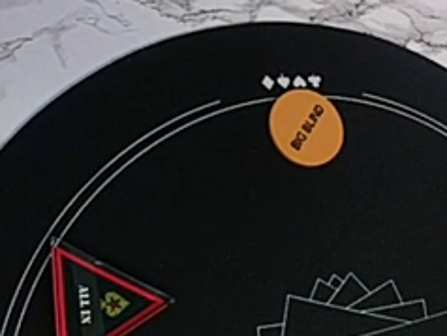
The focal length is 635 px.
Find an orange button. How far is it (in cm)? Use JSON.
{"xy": [307, 128], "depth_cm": 38.0}
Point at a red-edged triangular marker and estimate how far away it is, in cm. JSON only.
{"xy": [100, 302], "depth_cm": 30.0}
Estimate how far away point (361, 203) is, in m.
0.37
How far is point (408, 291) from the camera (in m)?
0.36
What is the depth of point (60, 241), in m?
0.31
